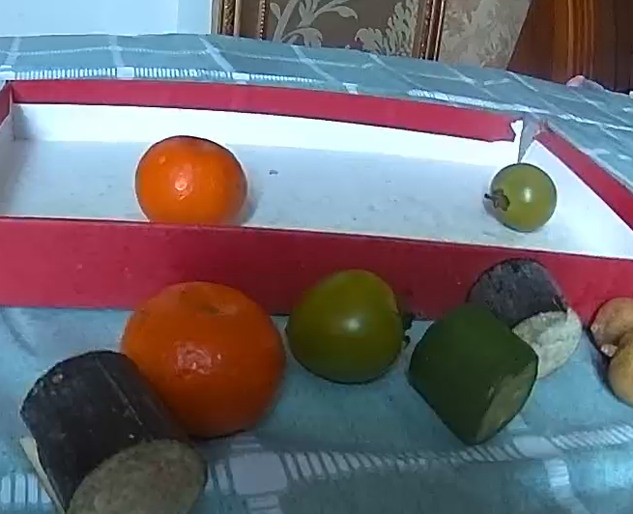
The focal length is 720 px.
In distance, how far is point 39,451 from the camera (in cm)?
14.3

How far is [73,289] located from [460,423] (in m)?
0.127

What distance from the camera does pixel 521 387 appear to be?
20.2 centimetres

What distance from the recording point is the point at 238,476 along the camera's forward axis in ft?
0.565

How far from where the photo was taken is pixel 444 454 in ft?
0.647

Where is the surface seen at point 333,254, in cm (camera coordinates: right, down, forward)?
(0.6, -0.1, 23.3)

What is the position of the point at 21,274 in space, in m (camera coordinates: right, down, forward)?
(-0.093, 0.004, 0.215)

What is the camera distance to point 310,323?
210 millimetres

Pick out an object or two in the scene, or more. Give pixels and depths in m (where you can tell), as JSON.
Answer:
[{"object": "red tray", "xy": [195, 271]}, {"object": "dark cut cylinder", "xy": [113, 449], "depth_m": 0.135}]

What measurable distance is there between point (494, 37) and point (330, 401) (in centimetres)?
119.2

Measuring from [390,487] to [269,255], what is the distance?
0.086 meters

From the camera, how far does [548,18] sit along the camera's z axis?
1194 millimetres

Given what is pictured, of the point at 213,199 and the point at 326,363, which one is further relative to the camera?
the point at 213,199

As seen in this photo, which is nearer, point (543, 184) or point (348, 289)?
point (348, 289)

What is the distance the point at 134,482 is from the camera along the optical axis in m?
0.139

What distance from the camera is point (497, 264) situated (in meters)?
0.248

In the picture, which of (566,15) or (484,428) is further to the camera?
(566,15)

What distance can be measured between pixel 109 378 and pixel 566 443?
0.141 metres
